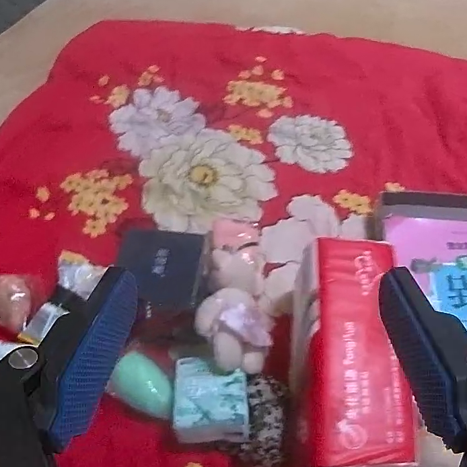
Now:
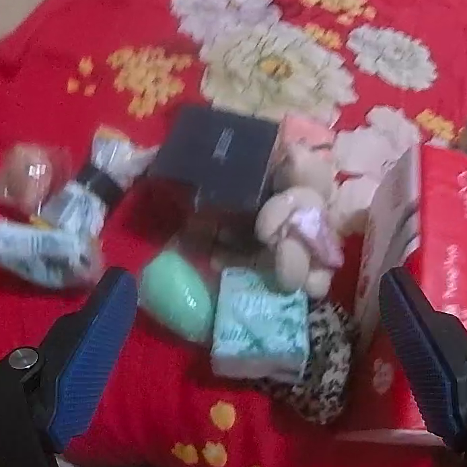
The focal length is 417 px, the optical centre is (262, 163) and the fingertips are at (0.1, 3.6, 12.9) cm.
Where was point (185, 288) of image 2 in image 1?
[147, 378]
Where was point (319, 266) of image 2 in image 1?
[251, 349]
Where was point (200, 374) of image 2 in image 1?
[170, 443]
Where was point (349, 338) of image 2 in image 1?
[281, 402]
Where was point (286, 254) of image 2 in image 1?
[221, 344]
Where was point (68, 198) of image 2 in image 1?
[46, 316]
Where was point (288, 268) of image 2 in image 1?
[224, 355]
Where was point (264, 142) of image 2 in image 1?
[194, 254]
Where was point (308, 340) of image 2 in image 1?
[248, 408]
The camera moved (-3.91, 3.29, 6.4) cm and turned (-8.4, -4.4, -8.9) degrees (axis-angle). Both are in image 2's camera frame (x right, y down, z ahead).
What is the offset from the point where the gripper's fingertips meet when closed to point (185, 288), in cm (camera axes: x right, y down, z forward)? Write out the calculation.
Same point in image 1: (147, 378)
Lens distortion: too large to triangulate
Depth ≈ 24.1 cm
Right of the camera ≈ -4.7 cm
Down from the camera ≈ 7.6 cm
From the fingertips = (right, down, depth) − fingertips = (-4.7, 7.6, 24.1) − (0.1, 3.6, 12.9) = (-4.8, 4.0, 11.2) cm
Between the fingers? no
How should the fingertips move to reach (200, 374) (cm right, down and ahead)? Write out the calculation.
Same point in image 1: (170, 443)
Lens distortion: too large to triangulate
Depth ≈ 23.3 cm
Right of the camera ≈ -3.8 cm
Down from the camera ≈ 13.1 cm
From the fingertips = (right, down, depth) − fingertips = (-3.8, 13.1, 23.3) − (0.1, 3.6, 12.9) = (-3.9, 9.5, 10.4) cm
Between the fingers? no
